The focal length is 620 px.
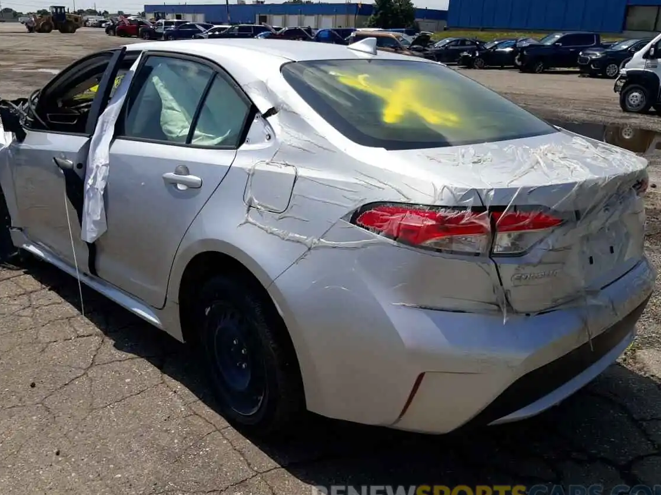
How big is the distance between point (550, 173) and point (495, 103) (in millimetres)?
1099

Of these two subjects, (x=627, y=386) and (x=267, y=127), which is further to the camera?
(x=627, y=386)

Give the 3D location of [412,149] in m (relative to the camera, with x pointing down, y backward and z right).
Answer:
(-0.38, -2.36, 0.31)

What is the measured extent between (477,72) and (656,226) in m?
25.0

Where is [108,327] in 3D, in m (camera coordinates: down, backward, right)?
(0.49, -3.81, -1.37)

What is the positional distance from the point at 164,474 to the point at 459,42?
108 feet

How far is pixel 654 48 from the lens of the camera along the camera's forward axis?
45.9 feet

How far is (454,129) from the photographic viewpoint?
2667mm

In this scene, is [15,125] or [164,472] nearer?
[164,472]

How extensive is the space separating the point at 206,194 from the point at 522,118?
63.0 inches

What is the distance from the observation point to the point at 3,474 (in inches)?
99.4

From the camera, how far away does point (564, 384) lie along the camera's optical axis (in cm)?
240

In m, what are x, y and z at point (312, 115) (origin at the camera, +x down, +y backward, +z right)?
(-0.54, -2.52, -0.07)

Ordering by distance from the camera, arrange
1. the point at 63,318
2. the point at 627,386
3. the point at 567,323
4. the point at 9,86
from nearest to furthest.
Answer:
1. the point at 567,323
2. the point at 627,386
3. the point at 63,318
4. the point at 9,86

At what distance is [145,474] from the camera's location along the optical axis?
254 cm

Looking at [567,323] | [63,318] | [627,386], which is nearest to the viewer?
[567,323]

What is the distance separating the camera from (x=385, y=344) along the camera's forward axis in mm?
2132

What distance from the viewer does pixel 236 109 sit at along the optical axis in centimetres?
280

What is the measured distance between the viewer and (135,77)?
3383 millimetres

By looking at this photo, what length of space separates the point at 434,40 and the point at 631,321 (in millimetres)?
47362

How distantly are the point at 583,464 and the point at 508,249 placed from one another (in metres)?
1.17

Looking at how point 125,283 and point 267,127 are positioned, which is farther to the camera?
point 125,283

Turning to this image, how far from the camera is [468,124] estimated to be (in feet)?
9.11
